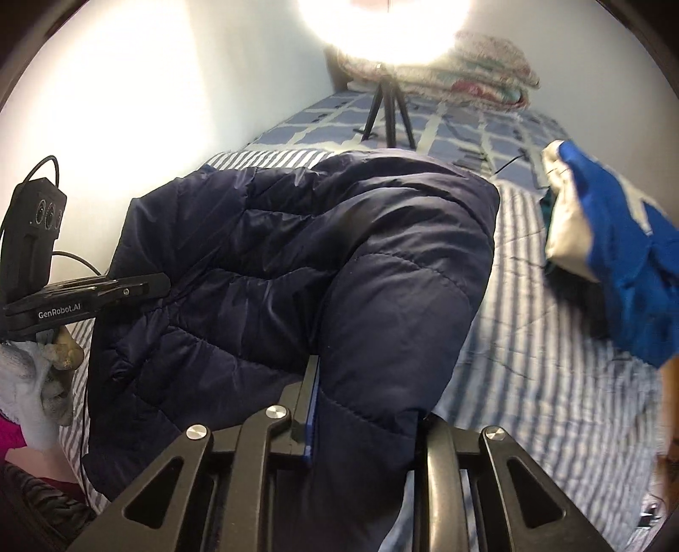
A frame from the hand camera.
Depth-wise, how much farther is the spot at 507,272 than the spot at 344,430 (m)? Just the number. 0.151
Is the spot at 337,412 or the spot at 284,114 the nearer one? spot at 337,412
How far from the camera would you say the spot at 194,146 is (m)? Just the number. 0.453
For the log: distance between the spot at 194,146 and the spot at 337,412 (m)? Just the number. 0.623
Estimate the real-world distance between the spot at 509,274 and the spot at 507,272. Use m. Just the number. 0.003
